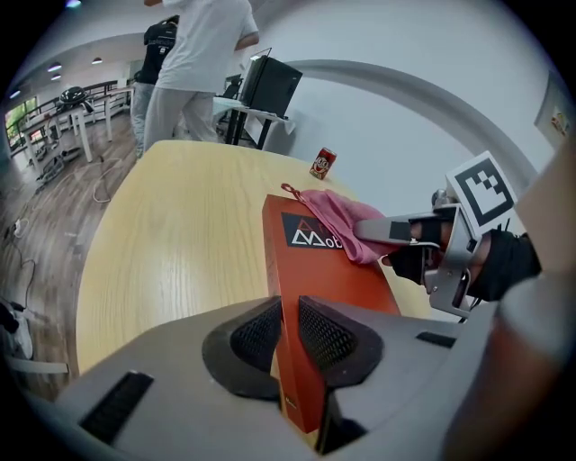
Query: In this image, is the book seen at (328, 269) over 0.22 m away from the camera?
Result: No
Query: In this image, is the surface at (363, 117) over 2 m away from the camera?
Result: No
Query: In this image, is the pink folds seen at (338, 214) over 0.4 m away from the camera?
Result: No
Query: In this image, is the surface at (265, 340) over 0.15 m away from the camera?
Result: No
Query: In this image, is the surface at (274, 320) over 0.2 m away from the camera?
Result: No
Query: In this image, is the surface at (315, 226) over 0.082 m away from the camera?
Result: Yes
